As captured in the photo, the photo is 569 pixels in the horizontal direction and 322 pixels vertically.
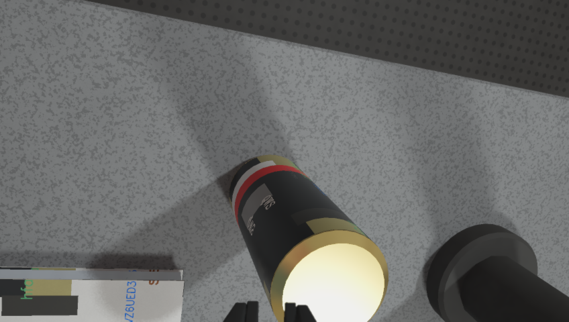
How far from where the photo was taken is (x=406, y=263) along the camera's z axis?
14.45 inches

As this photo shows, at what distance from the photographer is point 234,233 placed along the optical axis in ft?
1.06

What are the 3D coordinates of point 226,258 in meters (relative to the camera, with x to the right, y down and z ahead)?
(-0.040, 0.068, 0.328)

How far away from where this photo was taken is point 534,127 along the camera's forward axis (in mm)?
363

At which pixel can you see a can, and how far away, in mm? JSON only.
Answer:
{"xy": [305, 244], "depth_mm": 191}

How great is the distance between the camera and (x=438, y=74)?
0.33 m

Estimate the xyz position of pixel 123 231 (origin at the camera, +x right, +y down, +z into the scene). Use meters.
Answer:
(-0.104, 0.045, 0.305)

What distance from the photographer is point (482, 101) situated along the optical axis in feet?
1.14

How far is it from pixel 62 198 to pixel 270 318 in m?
0.17

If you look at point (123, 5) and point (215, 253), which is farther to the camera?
point (123, 5)

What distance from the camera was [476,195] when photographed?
0.37m

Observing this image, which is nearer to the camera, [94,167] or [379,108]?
[94,167]

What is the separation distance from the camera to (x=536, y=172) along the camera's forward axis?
37.5cm

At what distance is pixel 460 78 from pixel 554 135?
0.328 feet

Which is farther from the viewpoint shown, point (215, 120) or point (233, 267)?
point (233, 267)

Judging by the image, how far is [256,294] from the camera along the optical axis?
341mm

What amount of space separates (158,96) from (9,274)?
141mm

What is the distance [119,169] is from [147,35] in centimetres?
8.4
